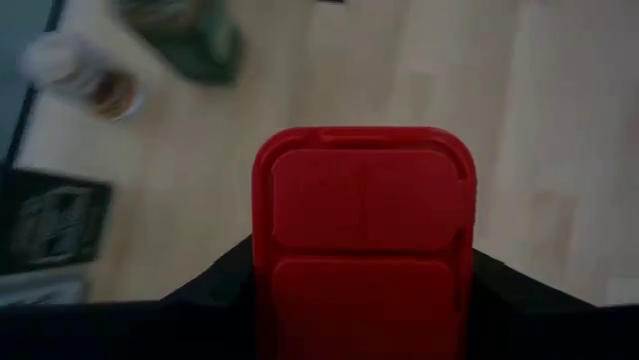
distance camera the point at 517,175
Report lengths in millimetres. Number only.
355
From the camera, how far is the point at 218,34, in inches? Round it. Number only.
8
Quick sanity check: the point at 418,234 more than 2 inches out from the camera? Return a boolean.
True
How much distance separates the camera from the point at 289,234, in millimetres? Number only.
68
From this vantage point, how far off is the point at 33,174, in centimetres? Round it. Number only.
17
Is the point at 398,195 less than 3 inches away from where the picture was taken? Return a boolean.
True
